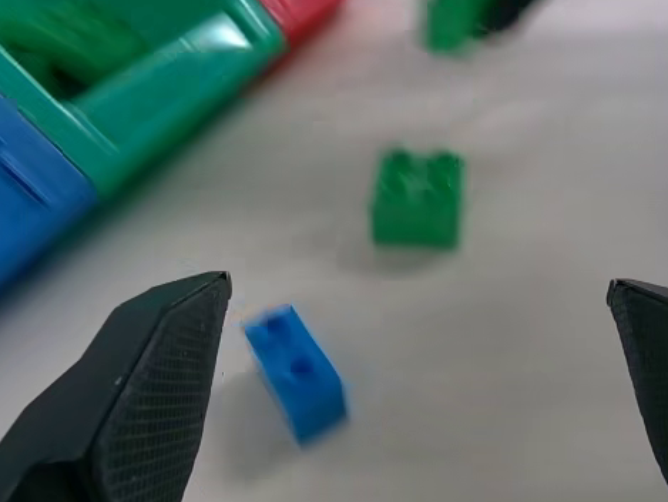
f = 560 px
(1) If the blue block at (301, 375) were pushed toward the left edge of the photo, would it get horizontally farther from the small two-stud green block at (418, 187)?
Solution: yes
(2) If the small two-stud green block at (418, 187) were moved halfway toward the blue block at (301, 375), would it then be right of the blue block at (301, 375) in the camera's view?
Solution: yes
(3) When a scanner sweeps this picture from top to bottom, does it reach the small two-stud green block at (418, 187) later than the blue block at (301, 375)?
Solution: no
